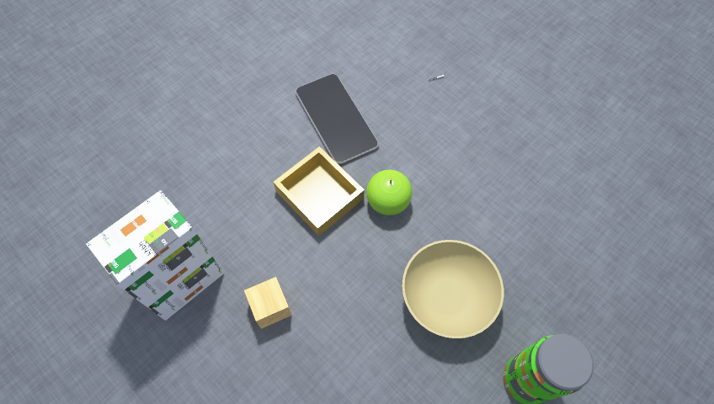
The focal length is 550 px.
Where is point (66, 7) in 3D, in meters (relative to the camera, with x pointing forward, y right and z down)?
(0.959, -0.509, -0.341)

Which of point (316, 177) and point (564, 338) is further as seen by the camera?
point (316, 177)

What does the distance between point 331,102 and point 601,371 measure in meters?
0.54

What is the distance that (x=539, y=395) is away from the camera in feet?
2.00

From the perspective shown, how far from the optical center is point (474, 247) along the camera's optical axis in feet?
2.38

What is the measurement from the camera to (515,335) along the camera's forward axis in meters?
0.72

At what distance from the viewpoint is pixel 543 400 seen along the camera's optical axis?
0.63m

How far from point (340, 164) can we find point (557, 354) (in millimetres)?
408

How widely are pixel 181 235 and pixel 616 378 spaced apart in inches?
22.30

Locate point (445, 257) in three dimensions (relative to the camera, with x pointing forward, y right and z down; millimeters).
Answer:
(747, 121, 77)

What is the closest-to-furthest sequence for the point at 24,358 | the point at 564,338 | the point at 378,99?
the point at 564,338 < the point at 24,358 < the point at 378,99

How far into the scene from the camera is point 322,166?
824 mm

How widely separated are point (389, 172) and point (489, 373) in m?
0.30

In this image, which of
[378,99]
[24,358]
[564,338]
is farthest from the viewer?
[378,99]

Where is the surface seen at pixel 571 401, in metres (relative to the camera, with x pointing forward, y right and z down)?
(0.686, 0.269, 0.251)

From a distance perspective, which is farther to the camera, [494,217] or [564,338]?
[494,217]

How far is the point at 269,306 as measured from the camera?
69.1 centimetres

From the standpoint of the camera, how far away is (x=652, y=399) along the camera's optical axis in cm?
68.8

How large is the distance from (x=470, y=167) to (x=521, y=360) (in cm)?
31.1

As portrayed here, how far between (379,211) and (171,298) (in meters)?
0.30

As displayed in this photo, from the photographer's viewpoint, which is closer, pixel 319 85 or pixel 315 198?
pixel 315 198

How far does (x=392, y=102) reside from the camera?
2.881ft

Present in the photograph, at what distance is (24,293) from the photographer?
0.74m
